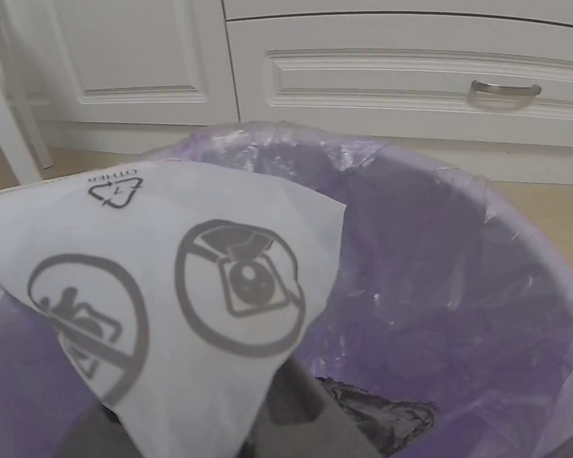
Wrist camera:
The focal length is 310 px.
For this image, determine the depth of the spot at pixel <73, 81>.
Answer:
0.466 metres
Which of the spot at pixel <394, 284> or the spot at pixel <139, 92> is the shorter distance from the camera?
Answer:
The spot at pixel <394, 284>
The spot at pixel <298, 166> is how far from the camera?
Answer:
0.175 metres
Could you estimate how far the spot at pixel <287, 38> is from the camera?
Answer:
0.373 metres
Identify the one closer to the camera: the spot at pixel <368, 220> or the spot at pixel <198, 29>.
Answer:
The spot at pixel <368, 220>
